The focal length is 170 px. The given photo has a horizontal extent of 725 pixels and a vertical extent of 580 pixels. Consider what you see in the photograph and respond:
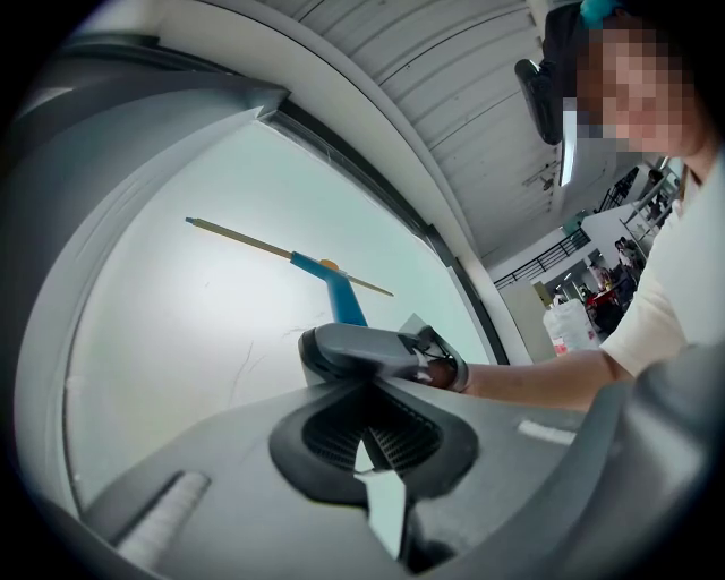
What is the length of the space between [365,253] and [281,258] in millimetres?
221

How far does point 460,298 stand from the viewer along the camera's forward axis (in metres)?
1.262

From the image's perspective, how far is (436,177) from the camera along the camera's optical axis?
1.288m

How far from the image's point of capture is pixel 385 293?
367 millimetres

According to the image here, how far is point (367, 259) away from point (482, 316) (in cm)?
126.0

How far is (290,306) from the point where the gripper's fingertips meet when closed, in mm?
127

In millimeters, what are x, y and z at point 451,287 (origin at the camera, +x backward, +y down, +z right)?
(-1164, -36, 635)

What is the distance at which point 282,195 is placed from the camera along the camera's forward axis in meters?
0.277

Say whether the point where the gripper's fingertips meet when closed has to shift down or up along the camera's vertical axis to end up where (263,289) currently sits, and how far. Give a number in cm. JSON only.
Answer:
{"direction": "up", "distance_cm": 5.6}

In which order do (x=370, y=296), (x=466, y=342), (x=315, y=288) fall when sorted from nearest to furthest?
(x=315, y=288), (x=370, y=296), (x=466, y=342)

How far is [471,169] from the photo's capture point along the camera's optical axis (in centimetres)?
139.7

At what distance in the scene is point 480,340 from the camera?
1.119 metres

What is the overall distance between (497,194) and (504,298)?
136.0cm

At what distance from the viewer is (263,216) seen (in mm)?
219

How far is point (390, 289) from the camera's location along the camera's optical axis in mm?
395

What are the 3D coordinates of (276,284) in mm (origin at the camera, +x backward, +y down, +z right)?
(-187, -8, -103)

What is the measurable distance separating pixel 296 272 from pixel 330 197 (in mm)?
302

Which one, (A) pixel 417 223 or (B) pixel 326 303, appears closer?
(B) pixel 326 303

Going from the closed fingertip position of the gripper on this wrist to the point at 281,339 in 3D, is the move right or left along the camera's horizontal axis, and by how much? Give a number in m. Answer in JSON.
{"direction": "left", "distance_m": 0.092}

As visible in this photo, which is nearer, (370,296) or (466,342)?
(370,296)

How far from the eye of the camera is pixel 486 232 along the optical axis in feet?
7.737

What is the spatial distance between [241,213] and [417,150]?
1434mm

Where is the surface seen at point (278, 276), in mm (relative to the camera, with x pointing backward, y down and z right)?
(-193, -18, -104)

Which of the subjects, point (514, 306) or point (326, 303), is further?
point (514, 306)

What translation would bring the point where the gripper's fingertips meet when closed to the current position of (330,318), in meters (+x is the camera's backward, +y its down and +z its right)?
(-0.112, -0.018, -0.053)

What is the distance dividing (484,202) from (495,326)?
63.32 inches

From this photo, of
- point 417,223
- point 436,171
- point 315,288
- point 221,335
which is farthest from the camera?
point 417,223
